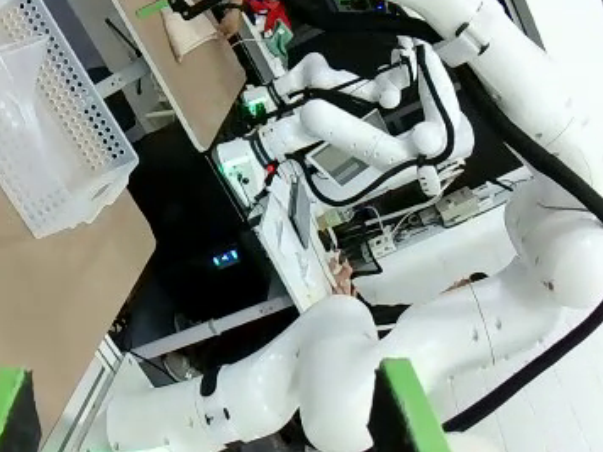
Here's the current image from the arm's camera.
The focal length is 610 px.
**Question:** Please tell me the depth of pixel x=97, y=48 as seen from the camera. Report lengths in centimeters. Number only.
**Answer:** 319.0

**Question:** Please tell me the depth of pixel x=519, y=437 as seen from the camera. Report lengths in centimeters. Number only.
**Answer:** 270.6

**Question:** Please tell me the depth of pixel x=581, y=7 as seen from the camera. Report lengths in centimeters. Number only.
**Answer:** 394.2

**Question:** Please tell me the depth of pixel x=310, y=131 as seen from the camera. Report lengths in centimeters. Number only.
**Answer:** 179.8

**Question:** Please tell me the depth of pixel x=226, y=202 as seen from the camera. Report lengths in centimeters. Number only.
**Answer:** 195.4

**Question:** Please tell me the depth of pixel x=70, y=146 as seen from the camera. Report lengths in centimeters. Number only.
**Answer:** 77.8

